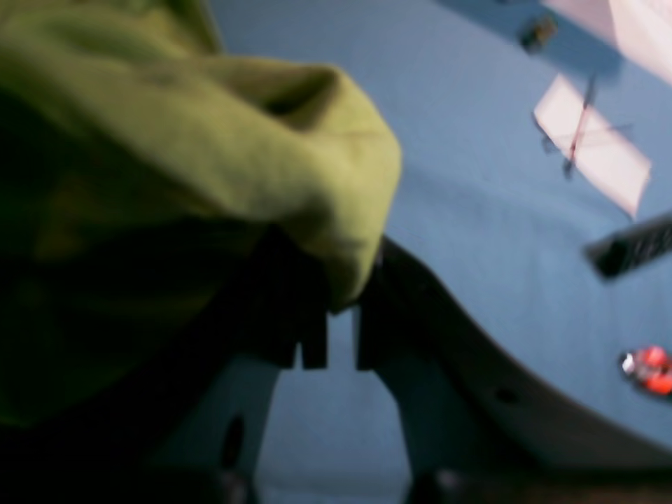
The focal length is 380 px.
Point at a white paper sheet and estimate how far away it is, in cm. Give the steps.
Location: (593, 150)
Opposite edges: (543, 96), (642, 192)
Apparent span = √((642 - 543)² + (192 - 96)²) = 138 px
Physical span ≈ 14.4 cm
Distance from the camera = focal length × physical span / apparent span = 380 × 14.4 / 138 = 39.7 cm
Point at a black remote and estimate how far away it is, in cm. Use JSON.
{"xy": [648, 240], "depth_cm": 33.0}
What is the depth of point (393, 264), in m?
0.088
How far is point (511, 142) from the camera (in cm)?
33.8
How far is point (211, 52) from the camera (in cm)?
24.2
